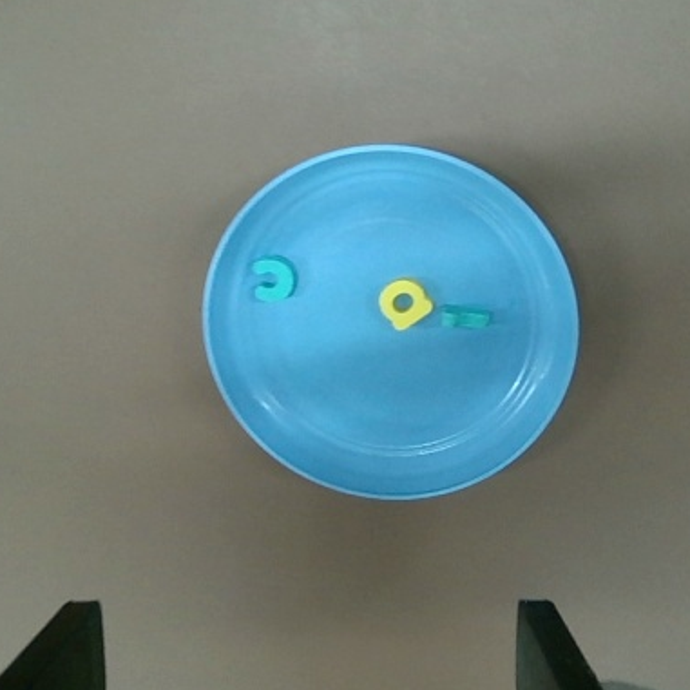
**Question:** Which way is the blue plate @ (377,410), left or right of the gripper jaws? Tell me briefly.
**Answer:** Hmm, right.

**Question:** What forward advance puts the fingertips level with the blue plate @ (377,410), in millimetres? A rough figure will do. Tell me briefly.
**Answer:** About 242 mm.

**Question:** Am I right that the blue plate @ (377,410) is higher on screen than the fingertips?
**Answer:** Yes.

